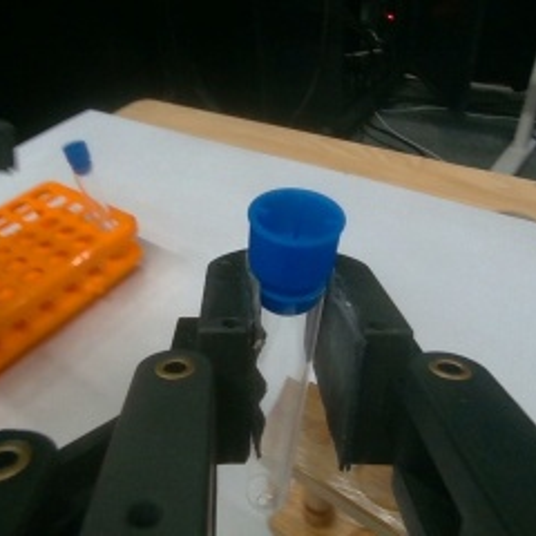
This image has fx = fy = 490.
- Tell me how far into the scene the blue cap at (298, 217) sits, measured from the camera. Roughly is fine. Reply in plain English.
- The depth of the blue cap at (298, 217) is 7 centimetres.
